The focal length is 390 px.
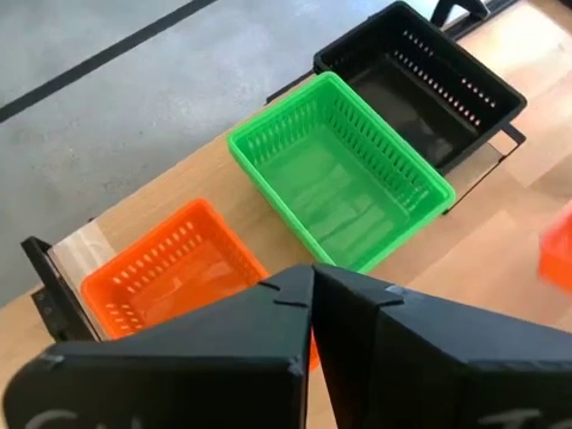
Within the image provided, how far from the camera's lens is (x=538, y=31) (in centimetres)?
66.7

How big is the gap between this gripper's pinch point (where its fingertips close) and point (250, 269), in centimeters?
19.3

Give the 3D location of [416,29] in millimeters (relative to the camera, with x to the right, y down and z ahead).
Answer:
(129, -184, 386)

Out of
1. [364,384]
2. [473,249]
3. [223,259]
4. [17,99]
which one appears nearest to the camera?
[364,384]

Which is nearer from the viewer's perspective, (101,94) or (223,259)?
(223,259)

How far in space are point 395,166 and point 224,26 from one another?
1.625 m

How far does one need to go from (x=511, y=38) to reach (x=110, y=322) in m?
0.741

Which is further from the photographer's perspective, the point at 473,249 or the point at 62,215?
the point at 62,215

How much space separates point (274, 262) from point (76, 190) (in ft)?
4.285

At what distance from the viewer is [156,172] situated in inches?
56.46

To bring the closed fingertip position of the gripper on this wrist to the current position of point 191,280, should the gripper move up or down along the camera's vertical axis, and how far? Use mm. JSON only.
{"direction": "down", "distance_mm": 37}

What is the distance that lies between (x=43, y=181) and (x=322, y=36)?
1285 mm

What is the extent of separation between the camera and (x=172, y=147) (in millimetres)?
1476

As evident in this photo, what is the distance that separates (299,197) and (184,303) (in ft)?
0.462

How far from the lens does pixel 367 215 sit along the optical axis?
0.353 m

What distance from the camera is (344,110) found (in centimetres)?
34.7

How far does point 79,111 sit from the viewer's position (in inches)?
60.07

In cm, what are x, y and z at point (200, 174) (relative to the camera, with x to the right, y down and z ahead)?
(-8.6, -4.0, 38.5)

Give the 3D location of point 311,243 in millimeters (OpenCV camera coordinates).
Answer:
(19, 21, 284)

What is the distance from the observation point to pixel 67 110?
1.527 m

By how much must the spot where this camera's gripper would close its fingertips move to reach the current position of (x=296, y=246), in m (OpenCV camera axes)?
(0.002, 0.009, 0.249)

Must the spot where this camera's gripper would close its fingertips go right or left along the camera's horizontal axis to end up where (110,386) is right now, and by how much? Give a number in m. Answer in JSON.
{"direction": "left", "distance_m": 0.022}

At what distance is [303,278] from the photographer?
8.8cm

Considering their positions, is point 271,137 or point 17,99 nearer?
point 271,137

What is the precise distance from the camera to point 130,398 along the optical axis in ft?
0.111

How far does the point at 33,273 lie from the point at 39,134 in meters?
0.569

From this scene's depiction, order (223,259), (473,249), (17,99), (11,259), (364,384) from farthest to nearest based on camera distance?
(17,99), (11,259), (473,249), (223,259), (364,384)
